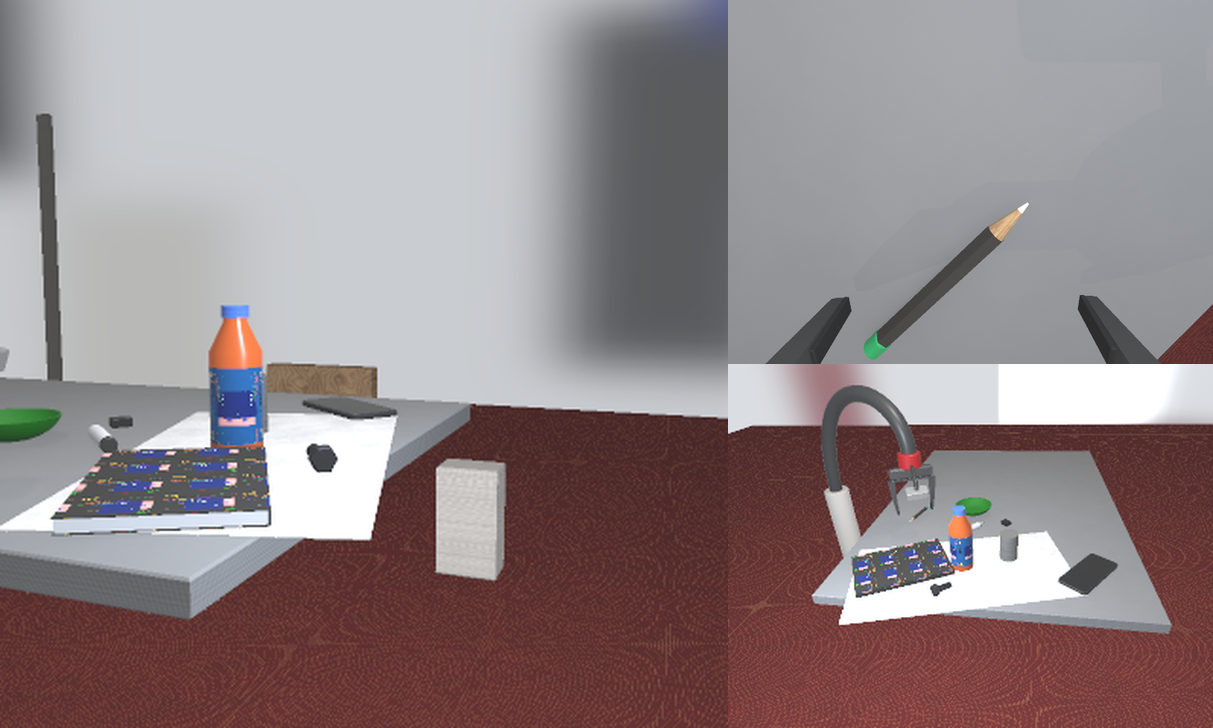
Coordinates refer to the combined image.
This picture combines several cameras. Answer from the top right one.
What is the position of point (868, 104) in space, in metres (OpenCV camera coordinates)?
(-0.041, -0.031, 0.096)

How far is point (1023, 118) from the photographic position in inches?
3.91

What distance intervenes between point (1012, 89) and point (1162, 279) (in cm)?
12.4

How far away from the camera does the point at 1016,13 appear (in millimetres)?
89

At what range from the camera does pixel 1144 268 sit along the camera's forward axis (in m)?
0.122

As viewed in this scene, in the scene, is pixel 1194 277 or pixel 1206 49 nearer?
pixel 1206 49

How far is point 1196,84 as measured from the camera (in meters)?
0.097

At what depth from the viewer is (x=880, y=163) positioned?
10.3 centimetres

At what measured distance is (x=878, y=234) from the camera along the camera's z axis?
4.45 inches

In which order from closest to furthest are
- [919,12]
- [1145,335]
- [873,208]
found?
[919,12], [873,208], [1145,335]

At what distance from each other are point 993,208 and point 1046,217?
0.025 metres

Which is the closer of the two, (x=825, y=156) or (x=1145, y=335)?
(x=825, y=156)

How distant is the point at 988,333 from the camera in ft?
0.431

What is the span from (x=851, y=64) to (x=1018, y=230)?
100 mm

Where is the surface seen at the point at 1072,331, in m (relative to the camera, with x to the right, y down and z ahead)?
(0.057, 0.083, 0.132)

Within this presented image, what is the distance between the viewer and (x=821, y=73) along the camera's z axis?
0.093 metres

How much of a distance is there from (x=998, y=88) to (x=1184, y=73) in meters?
0.075
